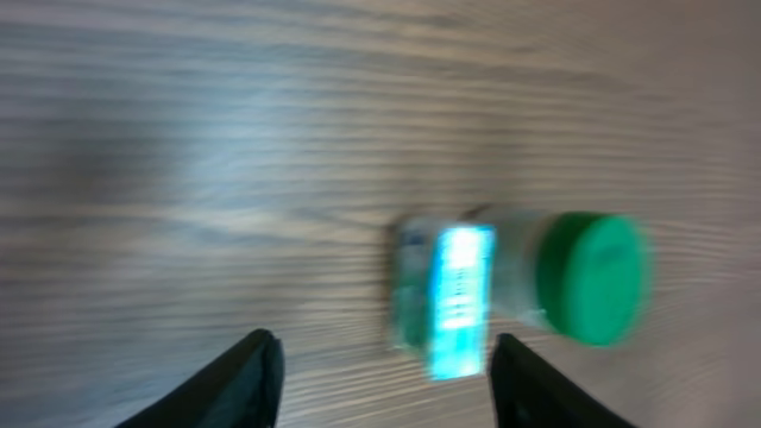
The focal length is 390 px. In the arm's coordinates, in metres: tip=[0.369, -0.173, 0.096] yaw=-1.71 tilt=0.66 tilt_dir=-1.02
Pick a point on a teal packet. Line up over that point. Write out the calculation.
Teal packet: at (442, 247)
Spot straight below the gripper: (266, 274)
Error right in the image ≈ 0.067 m
Error up in the image ≈ 0.015 m
Image right, in the arm's axes = (cos(yaw), sin(yaw)) = (cos(-1.71), sin(-1.71)) = (-0.139, -0.990)
Image up, in the arm's axes = (-sin(yaw), cos(yaw)) = (0.990, -0.139)
Move = error right · image right + error up · image up = 0.067 · (-0.139, -0.990) + 0.015 · (0.990, -0.139) = (0.006, -0.068) m
Target = tip + move = (0.369, -0.173) + (0.006, -0.068) = (0.375, -0.241) m
Length of the move = √(0.006² + (-0.068)²) = 0.068 m
Lined up before the move (within 0.02 m)? 0.068 ≥ 0.02, so no
